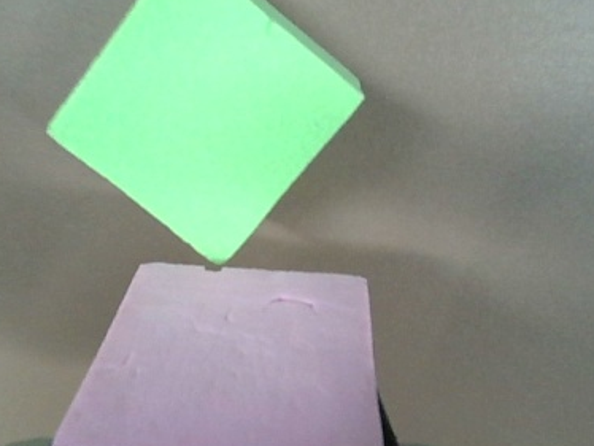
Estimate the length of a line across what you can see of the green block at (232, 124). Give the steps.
Actual span ≈ 5.8 cm
Edges: (114, 33), (297, 175)
Apparent span = √((297 − 114)² + (175 − 33)²) = 232 px
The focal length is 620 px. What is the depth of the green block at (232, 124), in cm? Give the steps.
Depth = focal length × actual span / apparent span = 620 × 5.8 / 232 = 15.5 cm
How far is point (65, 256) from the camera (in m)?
0.235
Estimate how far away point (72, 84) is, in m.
0.216
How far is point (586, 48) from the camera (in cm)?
20.4
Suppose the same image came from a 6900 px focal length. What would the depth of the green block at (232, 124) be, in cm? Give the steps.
Depth = focal length × actual span / apparent span = 6900 × 5.8 / 232 = 172.5 cm
